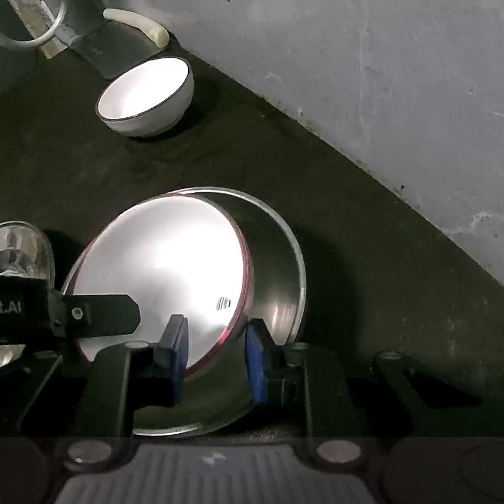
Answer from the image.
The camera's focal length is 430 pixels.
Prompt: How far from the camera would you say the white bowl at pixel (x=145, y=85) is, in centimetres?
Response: 38.0 centimetres

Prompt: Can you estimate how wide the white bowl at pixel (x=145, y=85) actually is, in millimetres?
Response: 81 millimetres

